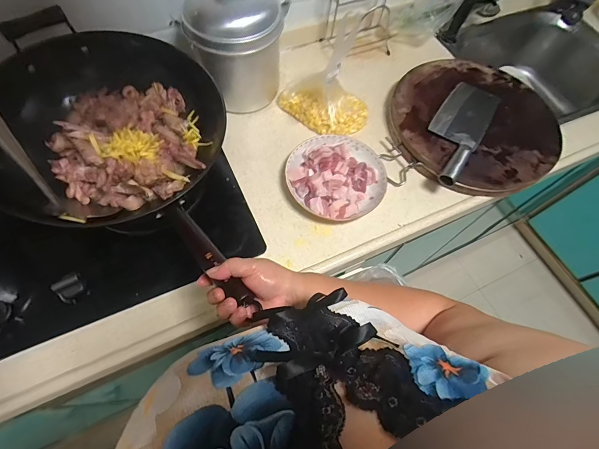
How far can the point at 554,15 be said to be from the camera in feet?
3.488

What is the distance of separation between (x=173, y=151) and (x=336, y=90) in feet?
1.317

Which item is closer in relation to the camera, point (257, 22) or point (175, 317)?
point (175, 317)

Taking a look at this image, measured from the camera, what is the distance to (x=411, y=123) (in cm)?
72.8

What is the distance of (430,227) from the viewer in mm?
664

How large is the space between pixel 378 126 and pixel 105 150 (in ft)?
1.870

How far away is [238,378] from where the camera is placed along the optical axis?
0.802 ft

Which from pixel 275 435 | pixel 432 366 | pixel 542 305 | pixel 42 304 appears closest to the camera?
pixel 275 435

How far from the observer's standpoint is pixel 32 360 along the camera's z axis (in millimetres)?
503

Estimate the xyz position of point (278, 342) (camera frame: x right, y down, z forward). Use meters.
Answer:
(-0.018, 0.100, 0.280)

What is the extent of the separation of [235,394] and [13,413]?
50.1 centimetres

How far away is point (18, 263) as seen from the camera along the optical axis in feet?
2.192

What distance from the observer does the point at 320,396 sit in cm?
21.8

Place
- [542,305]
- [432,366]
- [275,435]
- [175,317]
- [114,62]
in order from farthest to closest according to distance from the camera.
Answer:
[542,305] → [114,62] → [175,317] → [432,366] → [275,435]

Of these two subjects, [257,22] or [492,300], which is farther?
[492,300]

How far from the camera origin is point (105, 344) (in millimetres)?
526

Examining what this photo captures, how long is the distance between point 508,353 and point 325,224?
431mm

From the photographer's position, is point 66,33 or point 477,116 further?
point 477,116

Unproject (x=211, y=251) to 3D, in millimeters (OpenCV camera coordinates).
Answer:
(-114, 36, 429)

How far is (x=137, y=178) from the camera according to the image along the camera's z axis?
1.769 feet

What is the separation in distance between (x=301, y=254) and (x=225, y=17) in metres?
0.445

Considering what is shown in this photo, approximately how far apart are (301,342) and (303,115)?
0.584 metres

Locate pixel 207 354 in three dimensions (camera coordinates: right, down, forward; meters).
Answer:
(-0.076, 0.108, 0.273)
